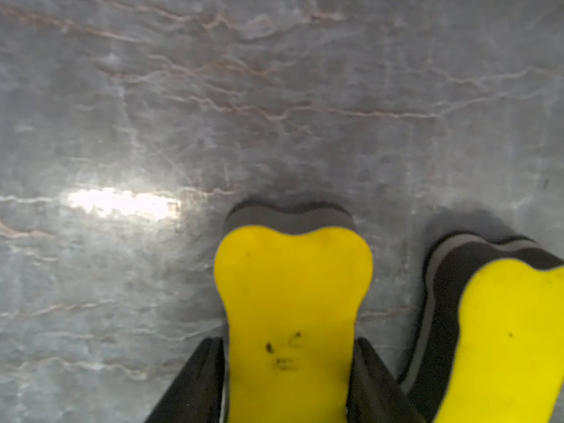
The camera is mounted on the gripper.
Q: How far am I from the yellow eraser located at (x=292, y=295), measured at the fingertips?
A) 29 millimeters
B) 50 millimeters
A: A
